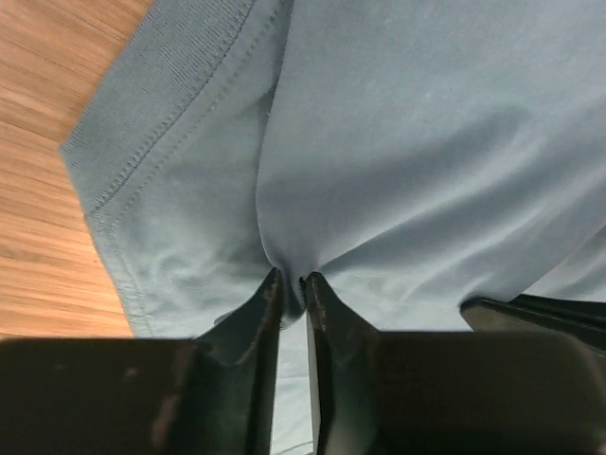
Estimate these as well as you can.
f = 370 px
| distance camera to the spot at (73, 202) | 13.0 cm. |
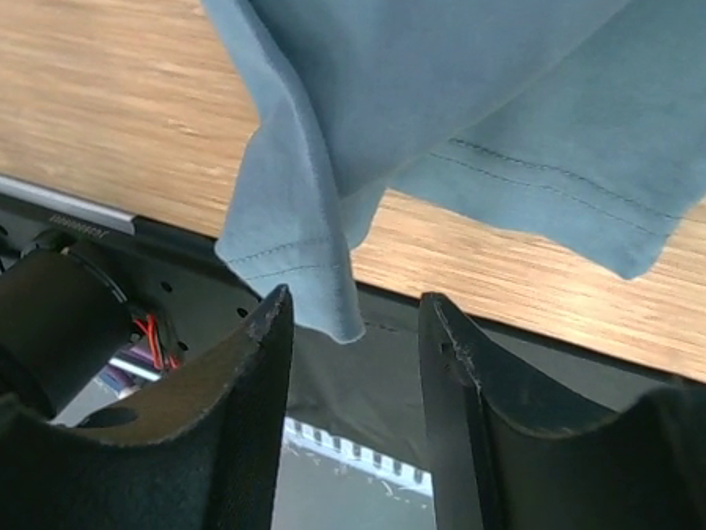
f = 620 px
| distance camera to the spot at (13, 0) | 22.4 cm. |
